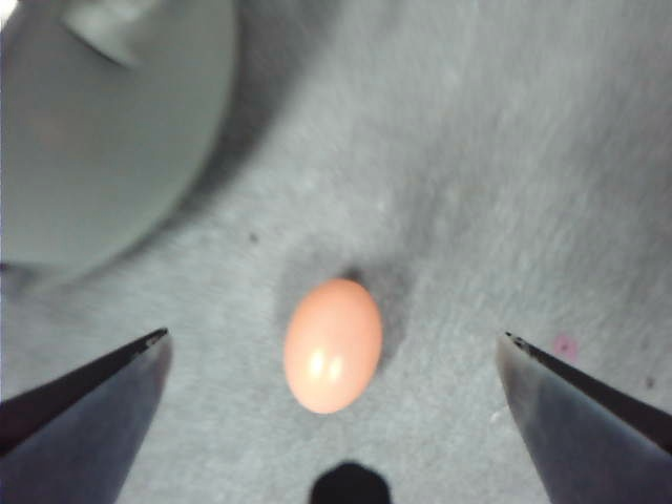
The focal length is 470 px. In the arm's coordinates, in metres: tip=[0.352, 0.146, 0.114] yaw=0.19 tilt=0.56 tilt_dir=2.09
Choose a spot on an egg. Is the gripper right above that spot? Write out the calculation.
Egg: pixel (334, 331)
Going straight down, the gripper lands at: (375, 336)
Error right in the image ≈ -0.017 m
Error up in the image ≈ 0.002 m
Image right, in the arm's axes = (cos(yaw), sin(yaw)) = (cos(0.19), sin(0.19)) = (0.982, 0.189)
Image up, in the arm's axes = (-sin(yaw), cos(yaw)) = (-0.189, 0.982)
Move = error right × image right + error up × image up = -0.017 × (0.982, 0.189) + 0.002 × (-0.189, 0.982) = (-0.017, -0.001) m
New position = tip + move = (0.352, 0.146) + (-0.017, -0.001) = (0.335, 0.145) m
Distance to move = √((-0.017)² + (-0.001)²) = 0.017 m
Lined up (within 0.02 m)? 0.017 < 0.02, so yes
